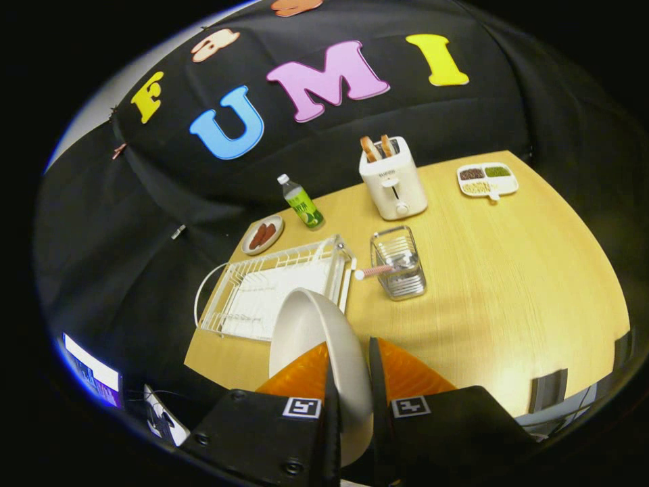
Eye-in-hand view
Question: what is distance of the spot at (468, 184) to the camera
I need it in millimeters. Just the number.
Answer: 456

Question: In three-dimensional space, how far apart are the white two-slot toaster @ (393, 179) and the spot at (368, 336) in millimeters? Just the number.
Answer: 350

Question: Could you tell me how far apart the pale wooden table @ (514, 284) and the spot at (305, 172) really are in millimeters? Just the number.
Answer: 765

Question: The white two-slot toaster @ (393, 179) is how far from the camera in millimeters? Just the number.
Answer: 427

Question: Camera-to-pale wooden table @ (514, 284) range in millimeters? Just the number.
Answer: 247

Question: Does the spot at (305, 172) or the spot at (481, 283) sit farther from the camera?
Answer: spot at (305, 172)

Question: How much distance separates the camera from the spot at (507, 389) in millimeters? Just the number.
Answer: 137

